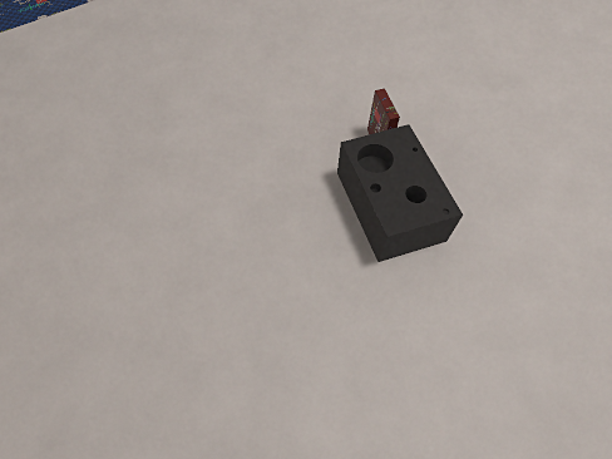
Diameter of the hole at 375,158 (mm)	44 mm
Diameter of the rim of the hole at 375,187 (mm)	13 mm
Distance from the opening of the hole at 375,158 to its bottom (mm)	23 mm
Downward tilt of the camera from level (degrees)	60 deg
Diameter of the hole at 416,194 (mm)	24 mm
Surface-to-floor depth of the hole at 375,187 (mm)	11 mm
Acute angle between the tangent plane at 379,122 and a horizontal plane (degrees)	90 deg
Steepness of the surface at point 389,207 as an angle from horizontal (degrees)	0 deg
